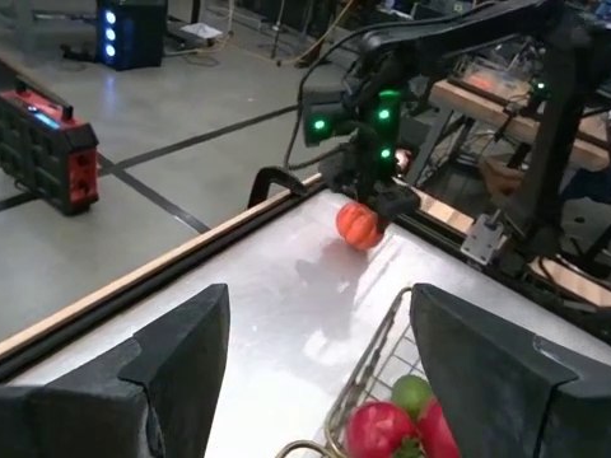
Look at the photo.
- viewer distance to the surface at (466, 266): 760 mm
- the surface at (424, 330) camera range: 100 mm
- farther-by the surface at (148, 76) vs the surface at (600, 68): 2832 mm
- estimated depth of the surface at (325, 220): 749 mm
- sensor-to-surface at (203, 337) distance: 81 mm
